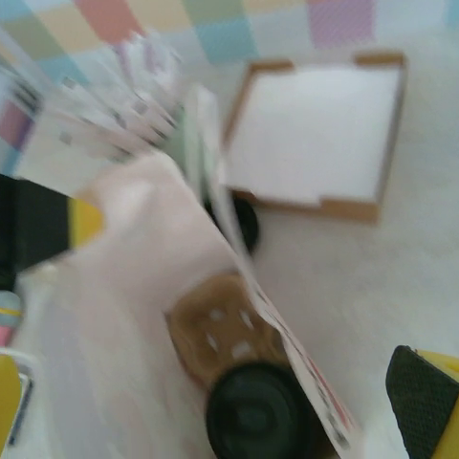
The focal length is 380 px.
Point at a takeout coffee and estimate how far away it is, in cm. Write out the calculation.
Location: (256, 421)
Endpoints: (207, 409), (308, 409)
Apparent size = 308 − 207 = 101 px
True size ≈ 7.7 cm
Depth = focal length × true size / apparent size = 380 × 7.7 / 101 = 29.0 cm
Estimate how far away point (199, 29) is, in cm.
59.6
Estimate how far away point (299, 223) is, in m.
0.477
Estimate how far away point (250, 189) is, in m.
0.474
